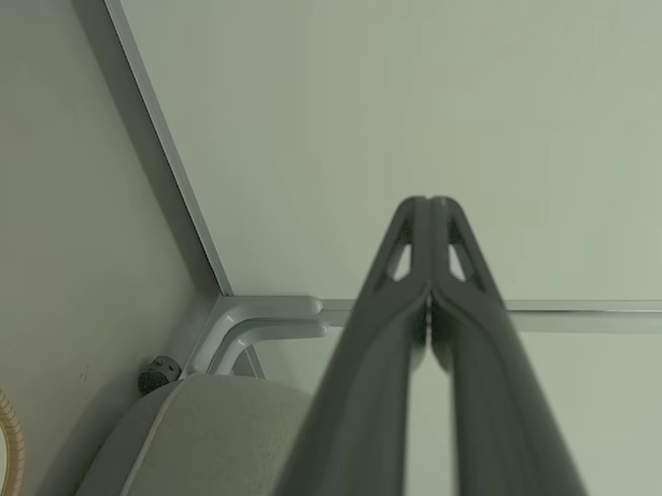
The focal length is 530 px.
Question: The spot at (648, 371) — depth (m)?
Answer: approx. 0.870 metres

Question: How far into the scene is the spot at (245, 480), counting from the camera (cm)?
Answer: approx. 65.9 centimetres

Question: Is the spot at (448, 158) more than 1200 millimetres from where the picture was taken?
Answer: no

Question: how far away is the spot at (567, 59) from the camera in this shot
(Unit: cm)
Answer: approx. 57.3 centimetres

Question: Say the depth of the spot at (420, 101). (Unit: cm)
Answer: approx. 65.3 centimetres

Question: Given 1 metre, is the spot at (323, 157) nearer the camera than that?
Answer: yes

